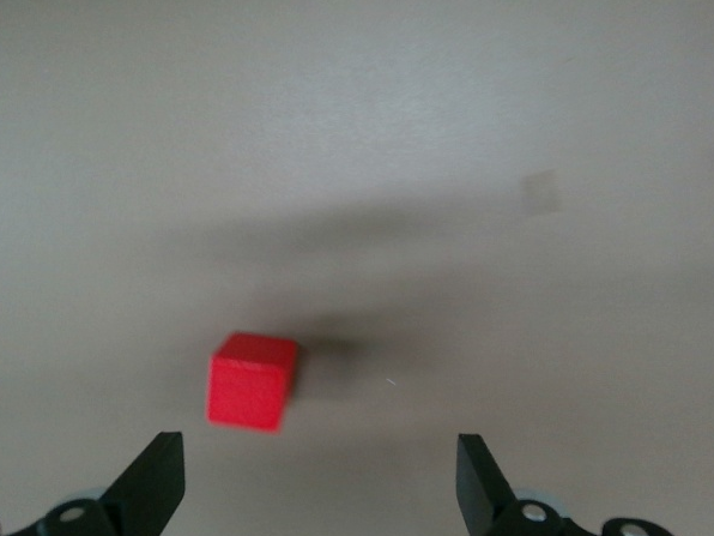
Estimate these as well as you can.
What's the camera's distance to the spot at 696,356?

349mm

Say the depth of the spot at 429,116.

315mm

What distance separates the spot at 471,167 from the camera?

322mm

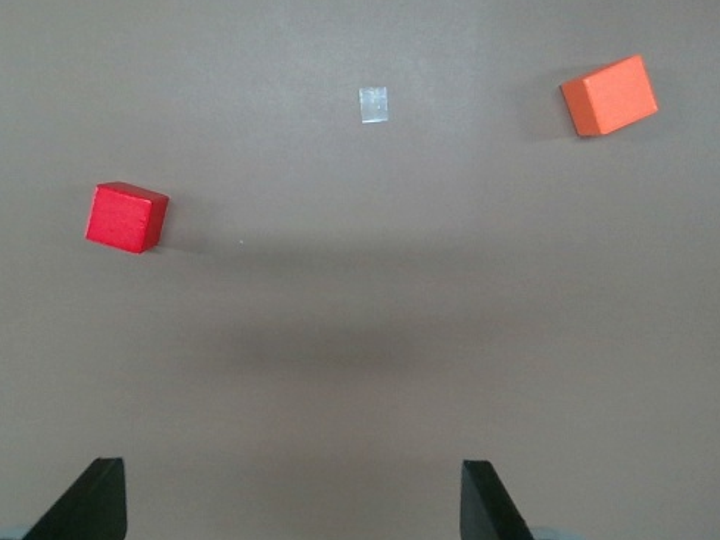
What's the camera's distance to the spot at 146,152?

512mm

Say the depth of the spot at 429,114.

515mm

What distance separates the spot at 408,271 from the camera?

547mm

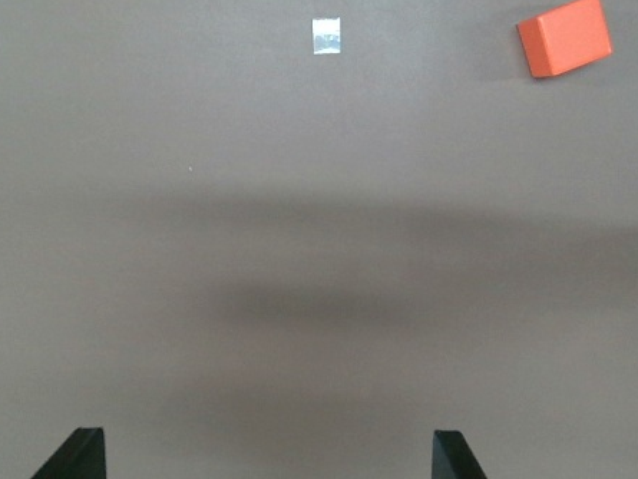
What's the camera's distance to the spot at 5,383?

588mm

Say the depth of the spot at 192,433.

601mm

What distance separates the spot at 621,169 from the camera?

520mm

